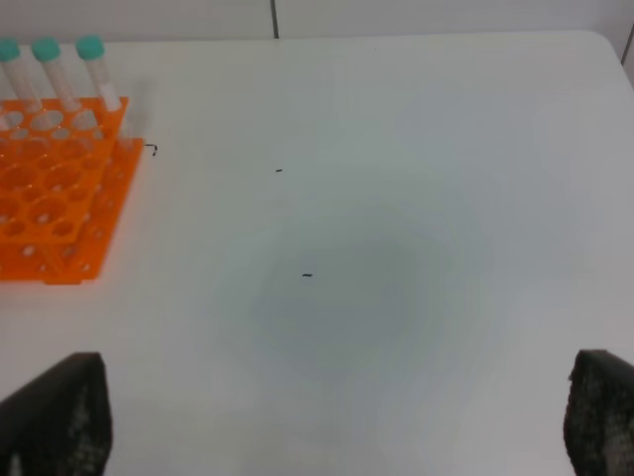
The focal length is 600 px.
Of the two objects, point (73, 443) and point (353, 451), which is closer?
point (73, 443)

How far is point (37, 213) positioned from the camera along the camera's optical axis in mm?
462

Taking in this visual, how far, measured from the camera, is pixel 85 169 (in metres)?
0.495

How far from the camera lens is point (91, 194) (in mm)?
469

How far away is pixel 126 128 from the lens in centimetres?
57.6

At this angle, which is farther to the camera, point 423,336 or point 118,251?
point 118,251

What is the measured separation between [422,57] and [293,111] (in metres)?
0.167

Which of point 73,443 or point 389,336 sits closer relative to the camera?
point 73,443

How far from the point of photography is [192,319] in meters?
0.447

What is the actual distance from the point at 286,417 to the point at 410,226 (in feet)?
0.631

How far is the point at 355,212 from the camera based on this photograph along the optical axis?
0.514 meters

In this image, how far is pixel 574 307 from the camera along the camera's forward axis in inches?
17.42

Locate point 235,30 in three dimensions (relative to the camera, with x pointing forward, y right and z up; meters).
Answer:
(0.708, -0.098, 0.243)

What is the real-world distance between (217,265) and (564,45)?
0.466 metres

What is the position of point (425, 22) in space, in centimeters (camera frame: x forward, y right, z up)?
(69.2, 12.1, 24.7)

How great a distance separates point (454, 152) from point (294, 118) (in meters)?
0.160

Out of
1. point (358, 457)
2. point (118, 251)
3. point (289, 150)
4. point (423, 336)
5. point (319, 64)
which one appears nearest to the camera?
point (358, 457)

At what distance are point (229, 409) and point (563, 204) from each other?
320 millimetres

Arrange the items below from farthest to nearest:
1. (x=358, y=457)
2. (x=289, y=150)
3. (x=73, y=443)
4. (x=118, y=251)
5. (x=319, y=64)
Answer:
(x=319, y=64)
(x=289, y=150)
(x=118, y=251)
(x=358, y=457)
(x=73, y=443)

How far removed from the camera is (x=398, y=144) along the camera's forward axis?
1.874ft

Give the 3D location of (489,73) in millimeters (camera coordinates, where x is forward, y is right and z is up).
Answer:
(642, 180, 174)

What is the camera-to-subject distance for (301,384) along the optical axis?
40.9 centimetres

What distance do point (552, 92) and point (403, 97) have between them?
149 mm
